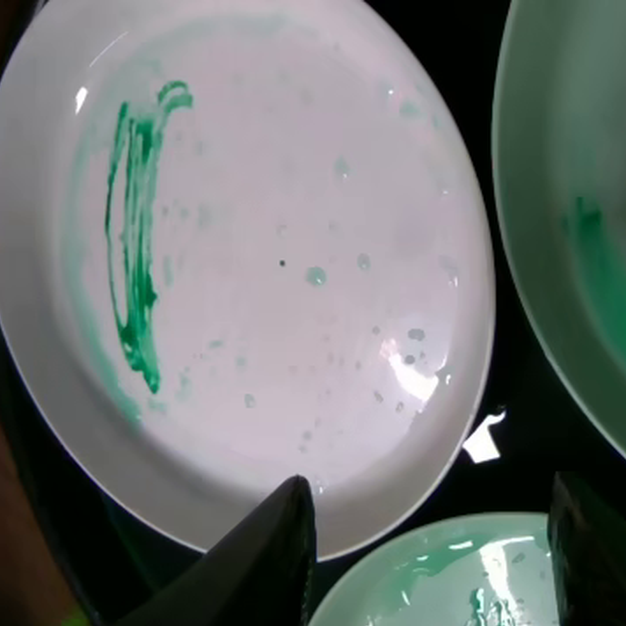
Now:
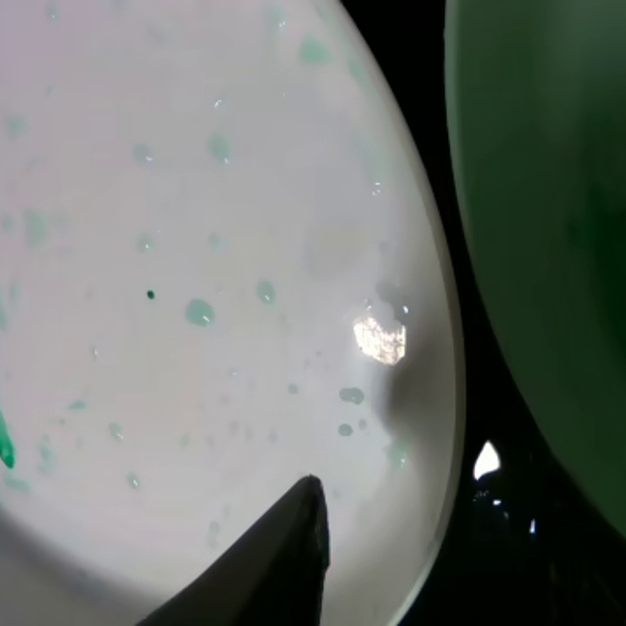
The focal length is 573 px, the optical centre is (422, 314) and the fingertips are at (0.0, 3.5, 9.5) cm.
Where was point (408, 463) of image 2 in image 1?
[451, 382]
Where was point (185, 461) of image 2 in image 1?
[291, 385]
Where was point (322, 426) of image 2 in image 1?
[394, 357]
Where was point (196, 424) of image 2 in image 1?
[302, 357]
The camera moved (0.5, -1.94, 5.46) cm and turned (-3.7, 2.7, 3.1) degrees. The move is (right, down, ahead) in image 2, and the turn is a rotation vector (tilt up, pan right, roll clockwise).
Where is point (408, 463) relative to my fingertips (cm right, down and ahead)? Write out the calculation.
Same point in image 1: (451, 382)
Lens distortion: small
Without the rotation = (451, 382) rotated by (3.7, -2.7, -3.1) degrees = (427, 344)
Parallax in y = 344 - 463 = -119 px
Pixels from centre = 344 - 314 = 30 px
Depth = (focal length * move down - pixels from centre * move ahead) / parallax = (573 * (-1.94) - 30 * 5.46) / (-119) = (-1111.62 - 163.8) / (-119) = -1275.42 / (-119) = 10.7 cm
Right of the camera = (x - centre x) * depth / focal length = (408 - 422) * 10.7 / 573 = -0.3 cm
Down from the camera = (y - centre y) * depth / focal length = (463 - 314) * 10.7 / 573 = 2.8 cm
From the fingertips = (right, down, depth) - fingertips = (-0.3, 2.8, 10.7) - (0.0, 3.5, 9.5) = (-0.3, -0.7, 1.2) cm
Is that point where the fingertips would close? maybe
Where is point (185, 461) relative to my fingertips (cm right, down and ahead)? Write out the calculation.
Same point in image 1: (291, 385)
Lens distortion: small
Without the rotation = (291, 385) rotated by (3.7, -2.7, -3.1) degrees = (266, 356)
Parallax in y = 356 - 461 = -105 px
Pixels from centre = 356 - 314 = 42 px
Depth = (focal length * move down - pixels from centre * move ahead) / parallax = (573 * (-1.94) - 42 * 5.46) / (-105) = (-1111.62 - 229.32) / (-105) = -1340.94 / (-105) = 12.8 cm
Right of the camera = (x - centre x) * depth / focal length = (185 - 422) * 12.8 / 573 = -5.3 cm
Down from the camera = (y - centre y) * depth / focal length = (461 - 314) * 12.8 / 573 = 3.3 cm
From the fingertips = (right, down, depth) - fingertips = (-5.3, 3.3, 12.8) - (0.0, 3.5, 9.5) = (-5.3, -0.2, 3.3) cm
Is that point where the fingertips would close? no
